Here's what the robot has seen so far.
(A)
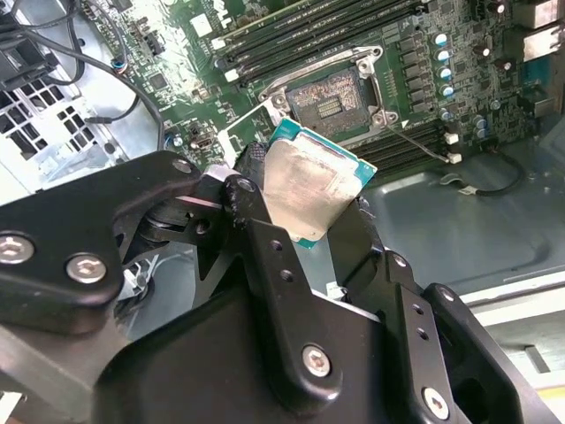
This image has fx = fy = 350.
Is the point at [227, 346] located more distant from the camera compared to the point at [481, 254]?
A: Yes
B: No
B

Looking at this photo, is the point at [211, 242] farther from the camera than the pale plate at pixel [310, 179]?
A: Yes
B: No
B

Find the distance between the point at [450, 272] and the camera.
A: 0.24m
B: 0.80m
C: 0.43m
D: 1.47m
A

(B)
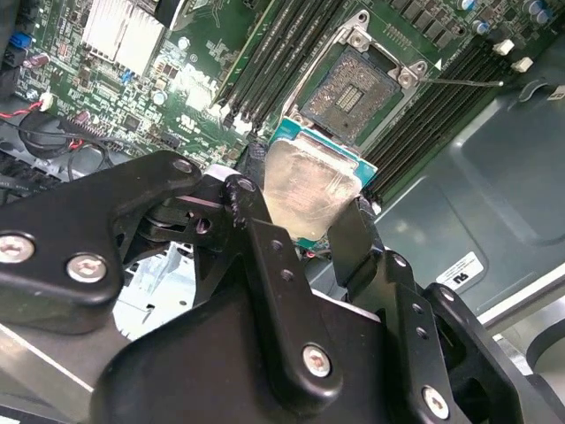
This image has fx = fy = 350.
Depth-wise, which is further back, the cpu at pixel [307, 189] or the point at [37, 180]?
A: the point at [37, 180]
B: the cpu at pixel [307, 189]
A

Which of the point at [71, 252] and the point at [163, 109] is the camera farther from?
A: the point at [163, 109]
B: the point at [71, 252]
A

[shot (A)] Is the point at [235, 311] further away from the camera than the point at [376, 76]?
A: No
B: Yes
A

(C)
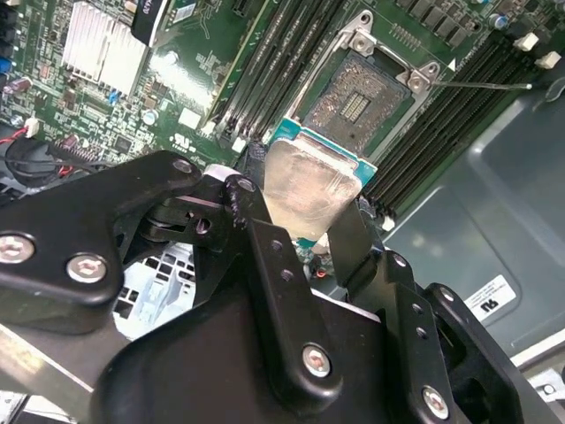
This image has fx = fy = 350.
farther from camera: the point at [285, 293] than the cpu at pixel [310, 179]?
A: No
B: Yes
A

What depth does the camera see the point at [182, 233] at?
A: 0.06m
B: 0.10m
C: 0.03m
B

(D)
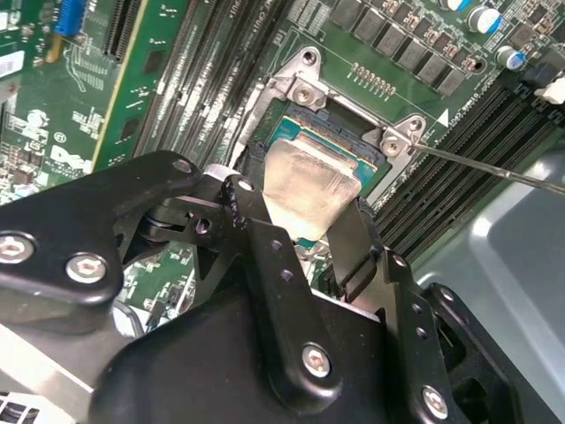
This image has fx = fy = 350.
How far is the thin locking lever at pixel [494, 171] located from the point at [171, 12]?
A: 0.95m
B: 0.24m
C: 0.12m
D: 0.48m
C

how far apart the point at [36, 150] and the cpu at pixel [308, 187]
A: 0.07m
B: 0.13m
B

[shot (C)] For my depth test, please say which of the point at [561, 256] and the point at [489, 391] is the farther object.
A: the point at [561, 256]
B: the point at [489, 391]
A

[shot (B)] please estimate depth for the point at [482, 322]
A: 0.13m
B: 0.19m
B

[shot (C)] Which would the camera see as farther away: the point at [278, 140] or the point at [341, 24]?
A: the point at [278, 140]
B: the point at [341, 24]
B

